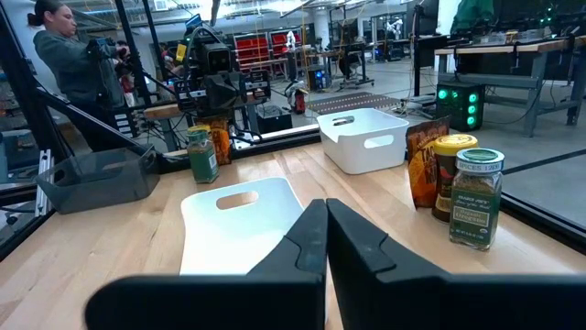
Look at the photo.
[request] To push the spice jar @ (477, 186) off the nearer of the photo's left and right edges, which side of it do I poke, right or left?
[reply] left
[request] On a centred gripper, which side is a bumper pad against the spice jar least needed, left or right?
[reply] left
